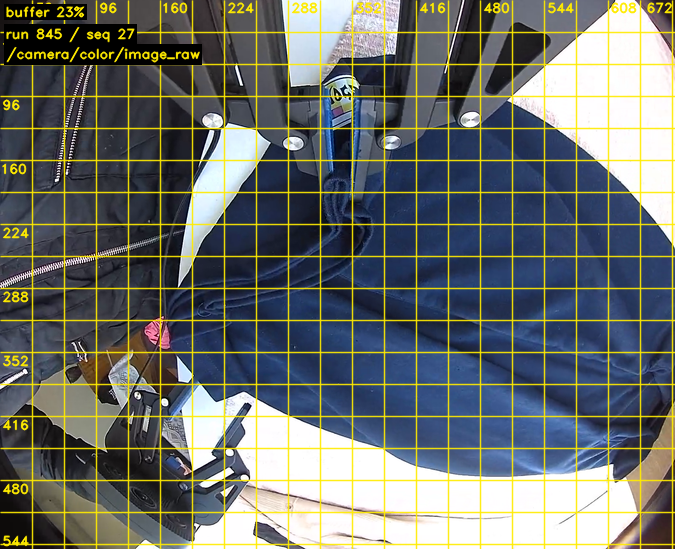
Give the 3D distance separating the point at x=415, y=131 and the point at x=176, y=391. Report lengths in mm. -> About 299 millimetres apart.
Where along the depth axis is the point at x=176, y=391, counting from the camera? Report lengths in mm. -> I'd estimate 212 millimetres.
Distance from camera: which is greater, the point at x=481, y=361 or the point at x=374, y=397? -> The point at x=374, y=397 is the more distant one.
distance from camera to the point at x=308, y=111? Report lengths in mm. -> The depth is 68 millimetres.
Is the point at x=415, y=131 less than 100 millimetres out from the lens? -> Yes
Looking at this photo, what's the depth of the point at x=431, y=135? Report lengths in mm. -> The point at x=431, y=135 sits about 134 millimetres away.
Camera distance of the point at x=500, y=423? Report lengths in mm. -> 173 millimetres.
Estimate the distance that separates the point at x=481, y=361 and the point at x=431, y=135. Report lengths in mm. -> About 156 millimetres, straight-line.
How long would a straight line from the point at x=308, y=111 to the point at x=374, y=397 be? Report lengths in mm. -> About 196 millimetres.
